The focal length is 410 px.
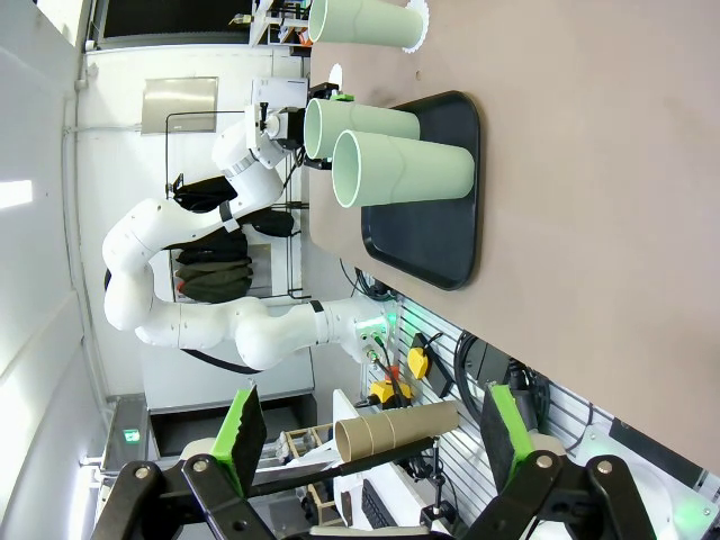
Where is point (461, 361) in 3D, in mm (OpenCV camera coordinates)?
(192, 154, 754)

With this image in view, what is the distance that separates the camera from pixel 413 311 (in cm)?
93.6

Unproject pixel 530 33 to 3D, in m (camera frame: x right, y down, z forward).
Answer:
(0.180, -0.264, 0.349)

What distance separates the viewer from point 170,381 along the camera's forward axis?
4412 mm

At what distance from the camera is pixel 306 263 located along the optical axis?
170.17 inches

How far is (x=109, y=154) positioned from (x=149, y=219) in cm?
387.5

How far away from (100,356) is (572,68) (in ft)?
16.861

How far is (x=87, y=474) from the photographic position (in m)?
2.958

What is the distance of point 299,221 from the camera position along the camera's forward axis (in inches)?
169.76

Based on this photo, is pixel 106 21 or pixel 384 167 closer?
pixel 384 167

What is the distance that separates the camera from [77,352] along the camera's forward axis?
3.509m

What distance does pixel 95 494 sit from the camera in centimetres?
292.5

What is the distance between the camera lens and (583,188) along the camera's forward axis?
33.1 centimetres

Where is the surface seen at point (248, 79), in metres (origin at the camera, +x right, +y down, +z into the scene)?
(-1.223, -2.174, 3.884)

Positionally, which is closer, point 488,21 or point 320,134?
point 488,21

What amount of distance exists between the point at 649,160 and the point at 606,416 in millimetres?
357

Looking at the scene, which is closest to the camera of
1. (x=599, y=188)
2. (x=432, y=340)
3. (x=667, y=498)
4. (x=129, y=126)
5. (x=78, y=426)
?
(x=599, y=188)

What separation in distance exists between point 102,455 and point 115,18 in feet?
16.041

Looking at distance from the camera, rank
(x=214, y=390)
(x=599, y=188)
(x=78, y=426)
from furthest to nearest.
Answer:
(x=214, y=390) → (x=78, y=426) → (x=599, y=188)

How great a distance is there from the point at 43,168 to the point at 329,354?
3427 mm

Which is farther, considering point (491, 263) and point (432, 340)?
point (432, 340)

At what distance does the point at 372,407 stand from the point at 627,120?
0.960m

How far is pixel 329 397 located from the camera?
418.5 cm
